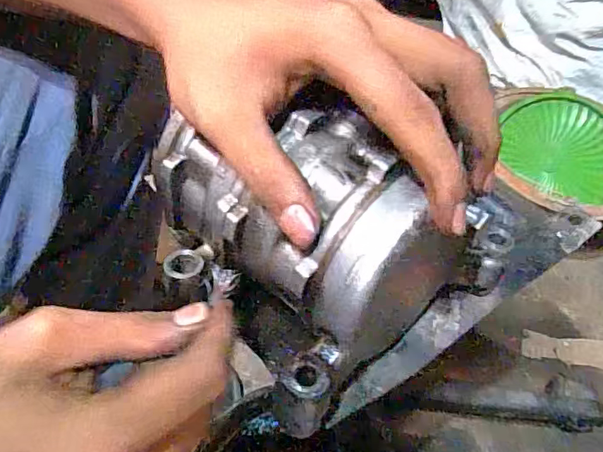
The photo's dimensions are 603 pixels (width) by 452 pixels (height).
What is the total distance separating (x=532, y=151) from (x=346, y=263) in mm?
694

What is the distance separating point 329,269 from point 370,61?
7.8 centimetres

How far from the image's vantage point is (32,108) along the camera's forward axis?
1.029ft

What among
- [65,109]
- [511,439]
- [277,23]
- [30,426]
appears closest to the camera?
[30,426]

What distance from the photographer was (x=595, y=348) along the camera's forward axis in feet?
2.340

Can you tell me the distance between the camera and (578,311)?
0.745m

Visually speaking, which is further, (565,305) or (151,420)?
(565,305)

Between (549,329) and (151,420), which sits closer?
(151,420)

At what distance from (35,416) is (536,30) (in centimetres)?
90.3

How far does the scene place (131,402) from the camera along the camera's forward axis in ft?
0.549

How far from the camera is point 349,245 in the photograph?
18.6cm

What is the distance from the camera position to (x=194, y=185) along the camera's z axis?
0.241 m

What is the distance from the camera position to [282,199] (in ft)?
0.622

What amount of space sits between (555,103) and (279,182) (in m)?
0.717

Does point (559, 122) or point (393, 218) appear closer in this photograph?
point (393, 218)

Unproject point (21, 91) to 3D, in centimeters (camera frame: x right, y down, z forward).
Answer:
(-17.3, -8.3, 30.7)

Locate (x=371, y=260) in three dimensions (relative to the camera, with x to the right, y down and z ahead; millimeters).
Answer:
(26, 13, 182)

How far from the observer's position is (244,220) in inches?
8.36

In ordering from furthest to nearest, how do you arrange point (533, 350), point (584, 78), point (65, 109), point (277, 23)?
1. point (584, 78)
2. point (533, 350)
3. point (65, 109)
4. point (277, 23)

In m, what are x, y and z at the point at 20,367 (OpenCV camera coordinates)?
(-0.101, 0.051, 0.178)

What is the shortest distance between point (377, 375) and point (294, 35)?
0.513 ft

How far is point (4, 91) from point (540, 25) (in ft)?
2.661

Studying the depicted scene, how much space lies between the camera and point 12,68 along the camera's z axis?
30.0cm
